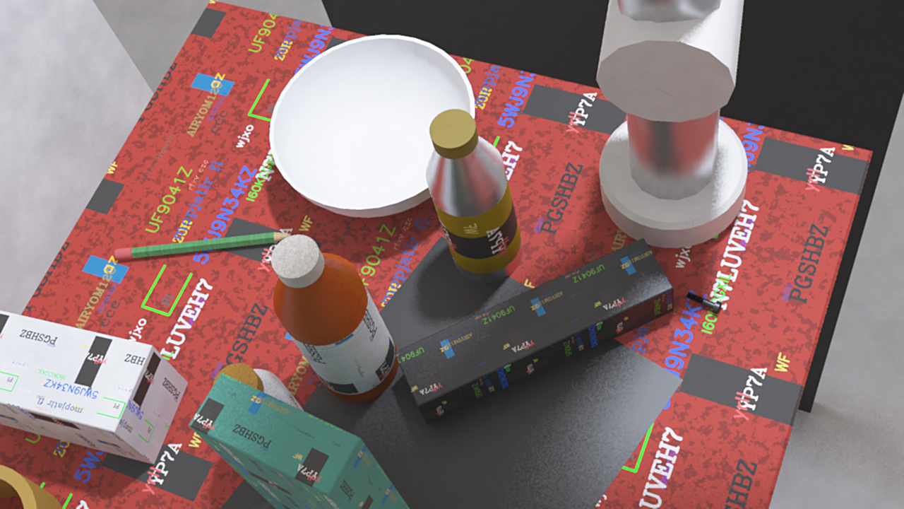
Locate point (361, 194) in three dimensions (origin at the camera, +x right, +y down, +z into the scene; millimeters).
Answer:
(-71, -47, 916)

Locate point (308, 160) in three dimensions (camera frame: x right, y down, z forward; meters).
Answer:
(-0.114, -0.074, 0.922)

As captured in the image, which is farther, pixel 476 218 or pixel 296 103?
pixel 296 103

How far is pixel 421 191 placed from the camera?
2.778 ft

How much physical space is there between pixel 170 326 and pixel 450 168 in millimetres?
282

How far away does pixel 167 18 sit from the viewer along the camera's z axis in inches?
91.32

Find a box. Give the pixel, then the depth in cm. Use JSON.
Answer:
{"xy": [86, 387], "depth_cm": 80.0}

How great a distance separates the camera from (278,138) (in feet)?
2.951

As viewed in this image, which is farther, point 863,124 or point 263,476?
point 863,124

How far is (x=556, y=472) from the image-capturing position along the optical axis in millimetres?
789

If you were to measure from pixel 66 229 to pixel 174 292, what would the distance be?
37.1cm

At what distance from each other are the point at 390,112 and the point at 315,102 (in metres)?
0.062

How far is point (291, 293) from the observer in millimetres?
721

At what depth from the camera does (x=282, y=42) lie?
1.012 metres

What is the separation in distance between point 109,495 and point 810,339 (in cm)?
50.9

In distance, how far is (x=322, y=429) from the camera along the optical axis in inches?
25.33

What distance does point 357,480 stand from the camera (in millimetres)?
657

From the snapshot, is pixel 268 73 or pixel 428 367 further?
pixel 268 73
